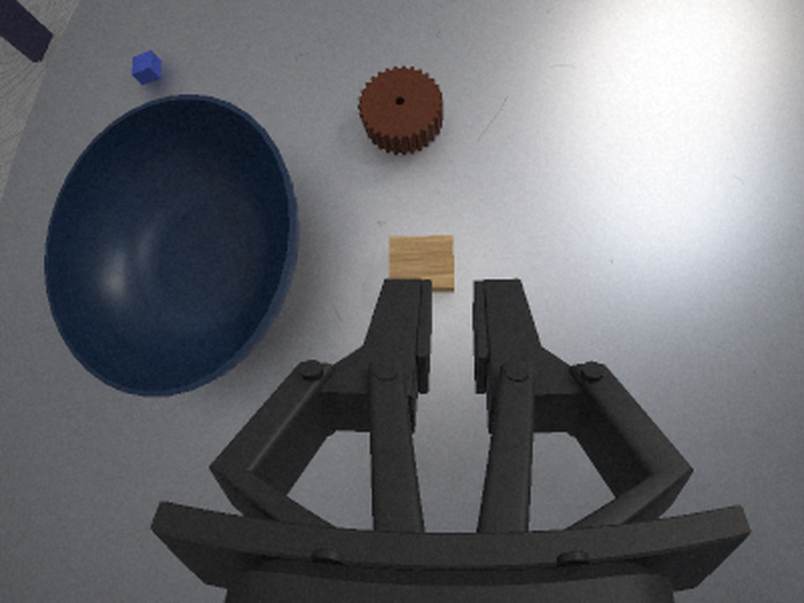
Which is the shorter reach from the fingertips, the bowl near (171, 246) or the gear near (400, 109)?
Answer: the gear
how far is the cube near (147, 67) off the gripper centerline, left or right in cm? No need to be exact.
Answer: 21 cm to the left
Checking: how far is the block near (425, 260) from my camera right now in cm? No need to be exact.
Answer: 25 cm
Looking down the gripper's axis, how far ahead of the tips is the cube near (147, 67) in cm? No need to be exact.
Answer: 21 cm
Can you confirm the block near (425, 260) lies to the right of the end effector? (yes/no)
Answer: no
